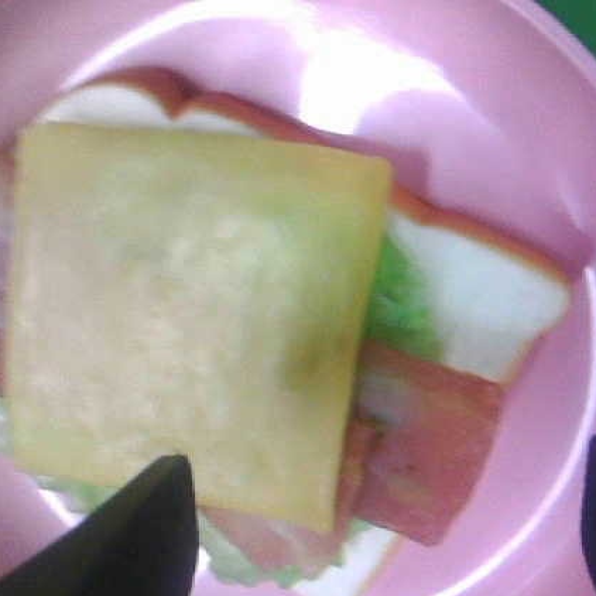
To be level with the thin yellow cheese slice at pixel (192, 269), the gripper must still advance 1.8 in.
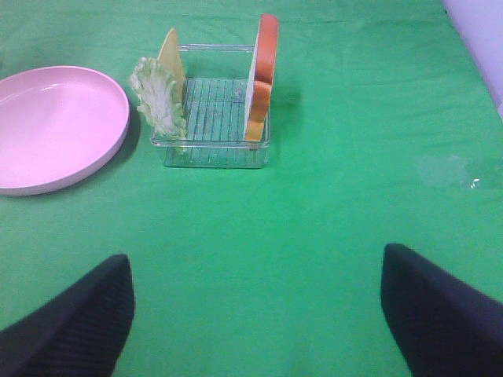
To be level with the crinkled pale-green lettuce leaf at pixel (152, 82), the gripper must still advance 13.1 in.
